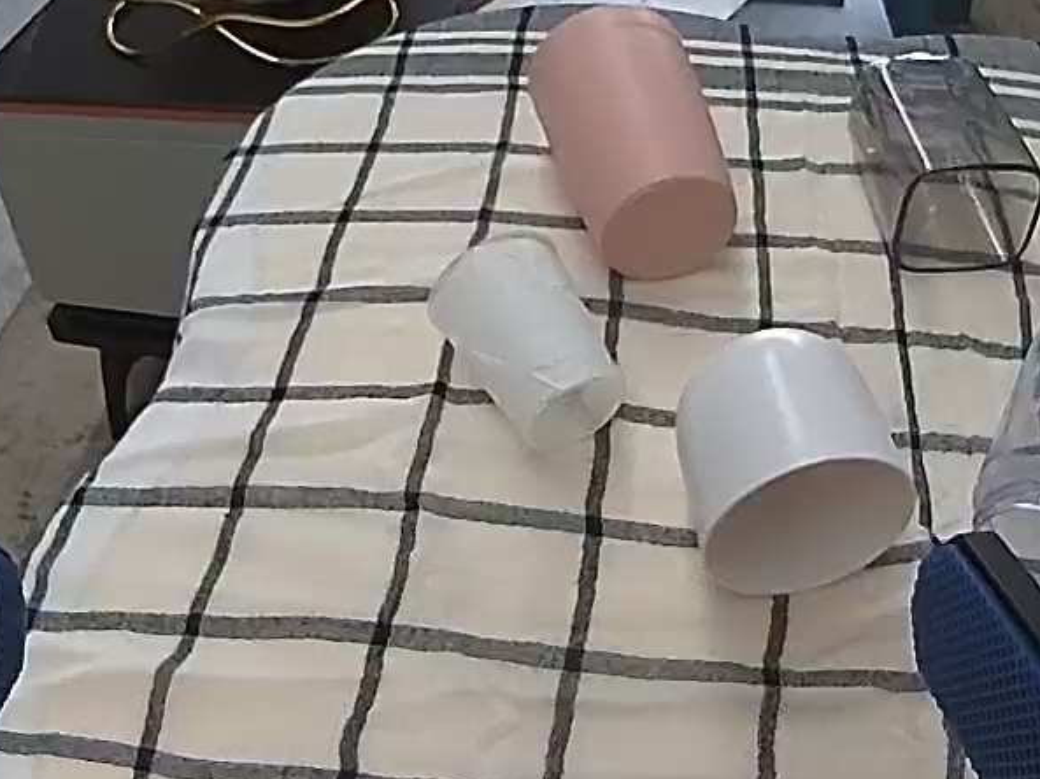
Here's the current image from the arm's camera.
### How wide must the gripper open to fit around the pink cup at (612,79)?
I'd estimate 2.6 inches.

### From the image, estimate how long the pink cup at (612,79) really is.
Somewhere around 4.8 inches.

### Depth check: which is nearer the camera, the white cup at (797,483) or the pink cup at (612,79)?
That's the white cup.

